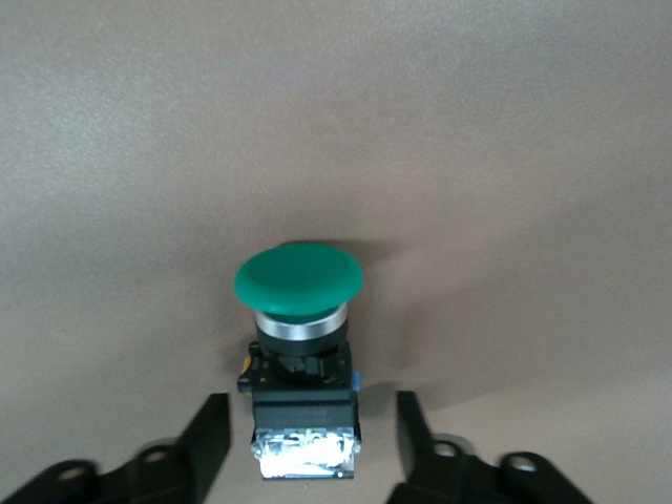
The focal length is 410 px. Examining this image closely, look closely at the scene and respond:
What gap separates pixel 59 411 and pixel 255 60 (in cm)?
15.2

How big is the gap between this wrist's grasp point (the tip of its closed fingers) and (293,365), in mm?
52

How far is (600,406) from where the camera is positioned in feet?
0.543

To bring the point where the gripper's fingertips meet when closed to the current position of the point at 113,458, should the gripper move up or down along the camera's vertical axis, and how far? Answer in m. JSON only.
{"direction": "down", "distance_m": 0.022}

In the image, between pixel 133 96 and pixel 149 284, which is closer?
pixel 133 96

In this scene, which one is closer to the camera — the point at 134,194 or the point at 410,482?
the point at 410,482

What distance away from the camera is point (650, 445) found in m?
0.173

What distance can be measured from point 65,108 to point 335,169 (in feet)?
0.273

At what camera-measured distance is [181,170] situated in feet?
0.422

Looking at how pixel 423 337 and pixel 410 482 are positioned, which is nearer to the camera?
pixel 410 482

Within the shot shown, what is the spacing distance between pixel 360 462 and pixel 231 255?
10.5 centimetres

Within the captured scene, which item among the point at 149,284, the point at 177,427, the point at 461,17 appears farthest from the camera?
the point at 177,427

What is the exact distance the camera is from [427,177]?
0.131 meters

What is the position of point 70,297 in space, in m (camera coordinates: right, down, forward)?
(-0.095, 0.014, 0.142)

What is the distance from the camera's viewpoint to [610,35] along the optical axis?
118 millimetres

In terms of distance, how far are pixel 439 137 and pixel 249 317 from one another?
0.089 meters

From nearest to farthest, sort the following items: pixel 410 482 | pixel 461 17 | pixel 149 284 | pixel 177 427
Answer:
pixel 410 482
pixel 461 17
pixel 149 284
pixel 177 427

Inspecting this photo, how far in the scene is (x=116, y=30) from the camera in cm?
11.4

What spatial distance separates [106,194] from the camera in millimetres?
130

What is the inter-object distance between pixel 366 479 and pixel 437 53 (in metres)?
0.167

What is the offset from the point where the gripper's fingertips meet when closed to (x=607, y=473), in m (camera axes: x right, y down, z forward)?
(0.129, 0.033, 0.014)

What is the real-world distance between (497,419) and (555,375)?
0.097 feet

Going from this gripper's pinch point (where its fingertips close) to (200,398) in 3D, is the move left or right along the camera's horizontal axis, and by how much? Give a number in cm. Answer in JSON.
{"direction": "left", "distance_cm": 4.4}

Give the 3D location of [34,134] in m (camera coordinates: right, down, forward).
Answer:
(-0.093, -0.037, 0.123)

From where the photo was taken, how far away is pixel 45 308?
0.143 m

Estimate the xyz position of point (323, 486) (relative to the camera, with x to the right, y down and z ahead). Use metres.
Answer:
(-0.007, 0.100, 0.177)

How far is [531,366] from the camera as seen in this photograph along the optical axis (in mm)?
158
